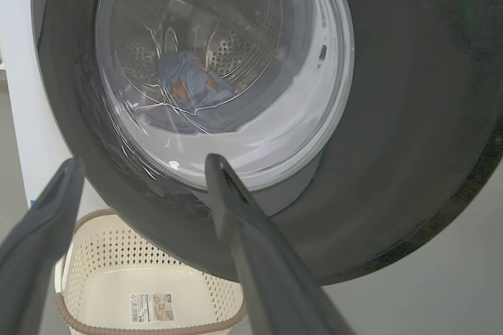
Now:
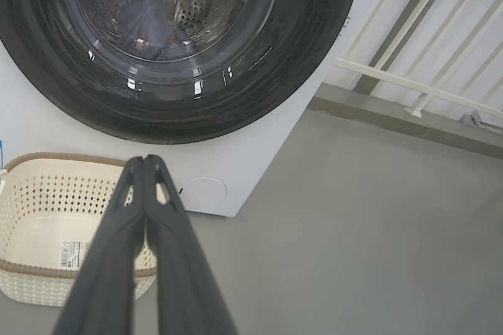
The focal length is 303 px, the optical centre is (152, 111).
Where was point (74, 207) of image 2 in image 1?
[136, 259]
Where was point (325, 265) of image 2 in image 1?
[411, 294]
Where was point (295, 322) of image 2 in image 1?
out of view
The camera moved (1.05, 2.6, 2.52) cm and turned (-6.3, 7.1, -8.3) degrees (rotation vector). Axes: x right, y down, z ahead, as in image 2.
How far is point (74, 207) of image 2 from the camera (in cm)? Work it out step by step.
Same point in image 1: (136, 259)
Lens distortion: small
With the camera's turn undone = (136, 259) rotated by (6.3, -7.1, 8.3) degrees = (81, 216)
Shift in y = 216 - 207 = 9 px, too small to triangulate
Estimated depth ≈ 58.4 cm
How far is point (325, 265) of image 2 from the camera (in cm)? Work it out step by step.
Same point in image 1: (411, 294)
Lens distortion: too large to triangulate
Estimated depth ≈ 63.2 cm
